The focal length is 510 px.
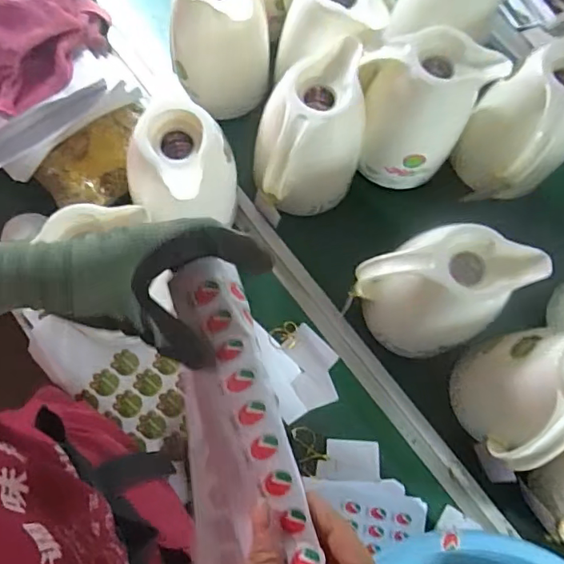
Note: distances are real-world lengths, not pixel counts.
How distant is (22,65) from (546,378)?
2.341 feet

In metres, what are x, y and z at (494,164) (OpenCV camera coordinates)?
(0.281, -0.155, 0.714)

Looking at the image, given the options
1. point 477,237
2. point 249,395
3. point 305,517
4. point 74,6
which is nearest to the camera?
point 305,517

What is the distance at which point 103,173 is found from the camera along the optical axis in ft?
2.324

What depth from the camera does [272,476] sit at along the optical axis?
30.0 cm

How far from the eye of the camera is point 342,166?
0.699m

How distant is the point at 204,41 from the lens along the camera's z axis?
0.715m

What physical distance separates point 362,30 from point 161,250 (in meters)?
0.476

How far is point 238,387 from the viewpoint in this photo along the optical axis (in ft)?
1.062

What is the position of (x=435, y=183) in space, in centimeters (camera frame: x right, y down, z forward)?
(23.0, -14.7, 80.0)

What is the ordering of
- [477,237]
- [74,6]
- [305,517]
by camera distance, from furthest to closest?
1. [74,6]
2. [477,237]
3. [305,517]

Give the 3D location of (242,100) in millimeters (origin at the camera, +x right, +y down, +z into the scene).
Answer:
(-63, -279, 801)

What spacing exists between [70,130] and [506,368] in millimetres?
628

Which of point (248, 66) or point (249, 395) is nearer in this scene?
point (249, 395)

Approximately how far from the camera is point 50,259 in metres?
0.318

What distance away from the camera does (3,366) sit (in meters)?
0.675

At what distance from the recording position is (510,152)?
0.695m

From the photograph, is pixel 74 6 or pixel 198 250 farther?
pixel 74 6

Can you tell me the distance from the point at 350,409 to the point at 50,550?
0.490 meters

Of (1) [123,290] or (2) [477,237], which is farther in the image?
(2) [477,237]

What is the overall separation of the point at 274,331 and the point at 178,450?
208 mm

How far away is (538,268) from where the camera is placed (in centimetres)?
57.3

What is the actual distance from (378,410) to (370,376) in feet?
0.153
